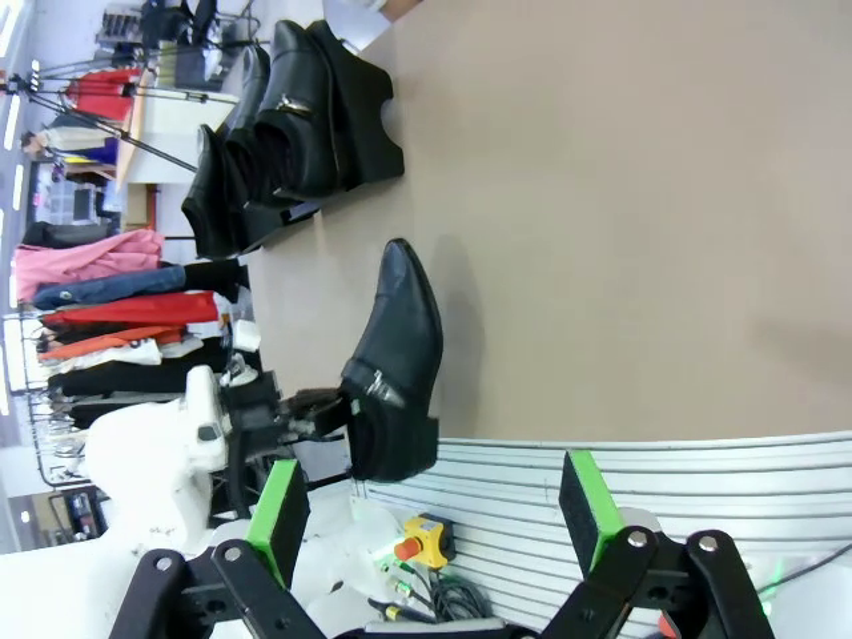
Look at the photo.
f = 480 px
1. Ignore everything else; how wide is the black shoe near (x=392, y=369), in cm? Reply in plain English.
Best guess: 9.6 cm.
2. Longest side of the black shoe near (x=392, y=369) — how long, in cm? Reply in plain English.
Maybe 26.6 cm.
